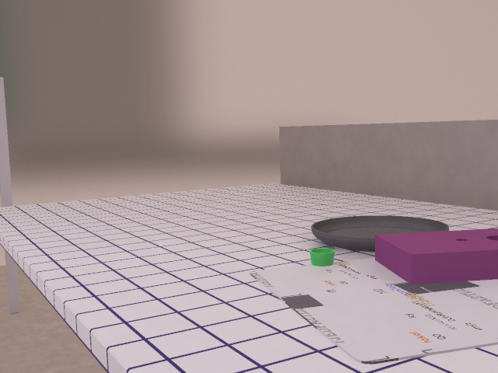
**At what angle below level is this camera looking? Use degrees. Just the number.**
6

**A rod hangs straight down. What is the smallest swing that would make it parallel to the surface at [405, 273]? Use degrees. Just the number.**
0

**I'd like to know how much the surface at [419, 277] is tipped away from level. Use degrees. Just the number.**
90

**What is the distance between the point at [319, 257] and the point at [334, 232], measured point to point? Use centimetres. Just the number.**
23.9

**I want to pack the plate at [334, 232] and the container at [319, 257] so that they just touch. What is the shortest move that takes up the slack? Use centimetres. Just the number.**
6.6

